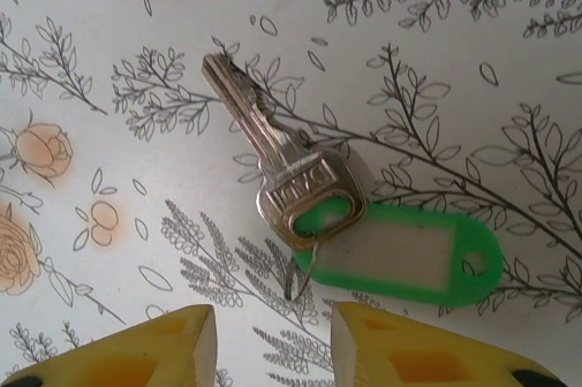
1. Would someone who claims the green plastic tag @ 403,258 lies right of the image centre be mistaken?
no
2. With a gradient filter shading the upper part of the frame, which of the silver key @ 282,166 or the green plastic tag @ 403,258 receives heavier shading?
the silver key
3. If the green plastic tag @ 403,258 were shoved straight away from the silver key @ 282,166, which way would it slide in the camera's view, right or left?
right
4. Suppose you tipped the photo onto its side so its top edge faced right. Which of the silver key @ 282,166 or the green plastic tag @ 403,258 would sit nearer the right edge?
the silver key
